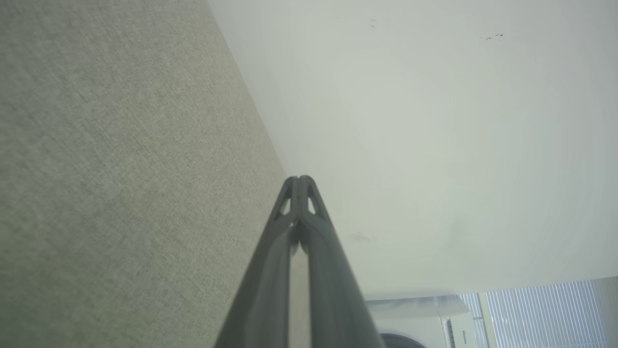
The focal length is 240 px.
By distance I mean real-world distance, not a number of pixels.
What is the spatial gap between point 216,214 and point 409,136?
593mm

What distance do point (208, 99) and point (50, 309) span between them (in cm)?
21.5

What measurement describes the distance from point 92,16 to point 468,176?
2.926ft

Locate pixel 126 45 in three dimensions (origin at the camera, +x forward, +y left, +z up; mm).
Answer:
(175, 139, 91)

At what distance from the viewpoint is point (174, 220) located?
7.35 inches

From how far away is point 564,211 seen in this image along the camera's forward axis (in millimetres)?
723

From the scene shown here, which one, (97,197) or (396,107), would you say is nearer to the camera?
(97,197)

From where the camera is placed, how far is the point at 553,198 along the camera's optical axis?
29.02 inches

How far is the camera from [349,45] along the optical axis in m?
0.55

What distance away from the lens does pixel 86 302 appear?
0.404 feet

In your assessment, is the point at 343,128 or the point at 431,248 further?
the point at 431,248

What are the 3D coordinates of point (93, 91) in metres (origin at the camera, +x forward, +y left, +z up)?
(0.146, 0.137, 0.047)

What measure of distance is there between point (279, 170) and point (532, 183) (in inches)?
33.33

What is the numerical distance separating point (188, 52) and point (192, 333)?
264 mm

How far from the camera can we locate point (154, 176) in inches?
6.98

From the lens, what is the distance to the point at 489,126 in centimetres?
64.2

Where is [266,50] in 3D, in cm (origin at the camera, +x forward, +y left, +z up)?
(56.4, 10.1, 27.3)

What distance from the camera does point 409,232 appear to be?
899 millimetres

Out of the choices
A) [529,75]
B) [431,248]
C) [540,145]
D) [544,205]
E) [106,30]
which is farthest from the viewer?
[431,248]

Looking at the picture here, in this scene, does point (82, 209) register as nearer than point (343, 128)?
Yes

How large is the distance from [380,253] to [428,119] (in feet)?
1.98

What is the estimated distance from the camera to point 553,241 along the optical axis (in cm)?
80.0

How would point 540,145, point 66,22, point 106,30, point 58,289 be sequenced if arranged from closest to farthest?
point 58,289 → point 66,22 → point 106,30 → point 540,145
